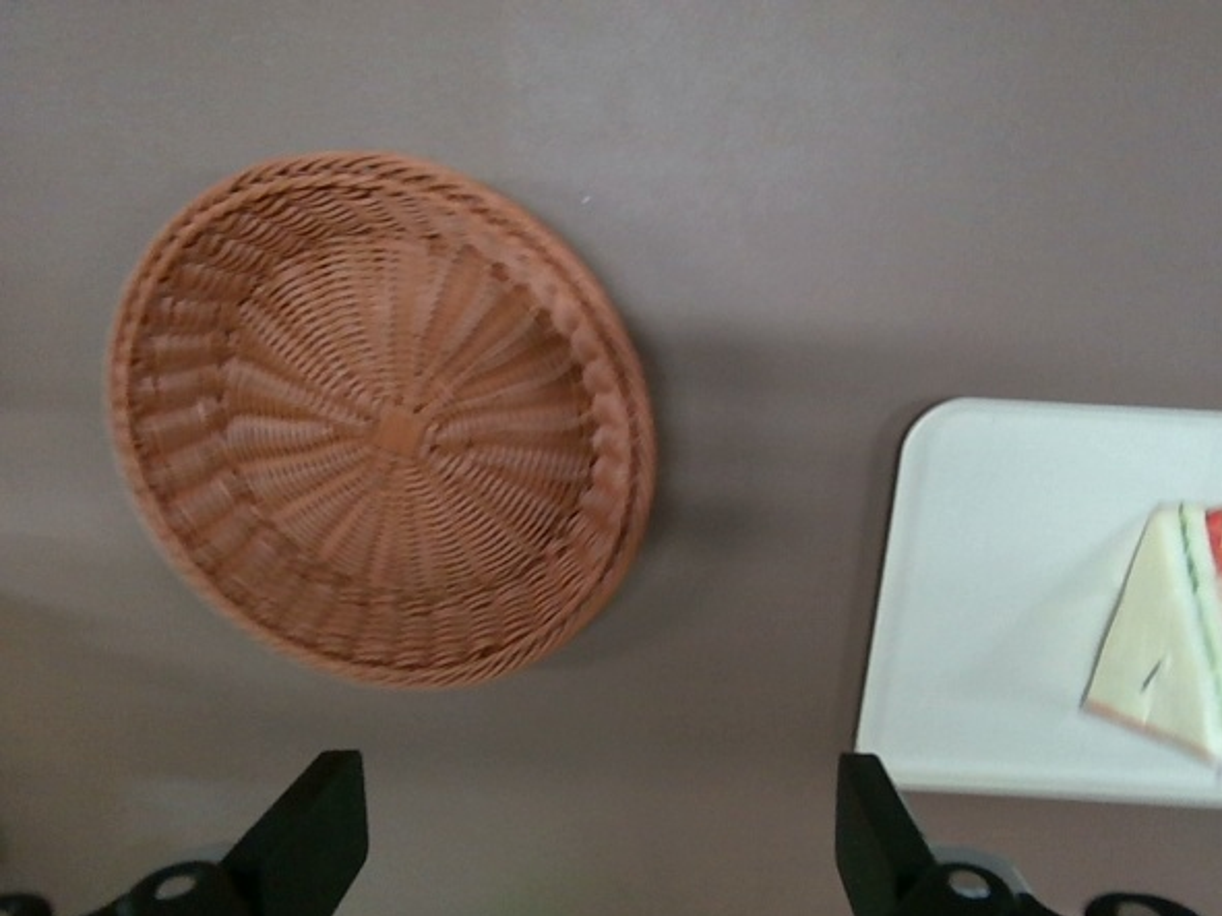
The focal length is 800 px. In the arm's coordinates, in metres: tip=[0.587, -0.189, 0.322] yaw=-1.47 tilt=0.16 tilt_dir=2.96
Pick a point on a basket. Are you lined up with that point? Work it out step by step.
Basket: at (383, 424)
Where the gripper would land: (668, 421)
Error right in the picture ≈ -0.164 m
Error up in the picture ≈ 0.001 m
Picture right, in the arm's axes = (cos(yaw), sin(yaw)) = (cos(-1.47), sin(-1.47)) = (0.101, -0.995)
Picture up, in the arm's axes = (-sin(yaw), cos(yaw)) = (0.995, 0.101)
Move = error right × picture right + error up × picture up = -0.164 × (0.101, -0.995) + 0.001 × (0.995, 0.101) = (-0.016, 0.163) m
Goal = tip + move = (0.587, -0.189) + (-0.016, 0.163) = (0.571, -0.026) m
Distance to move = √((-0.016)² + 0.163²) = 0.164 m
Lined up (within 0.02 m)? 0.164 ≥ 0.02, so no
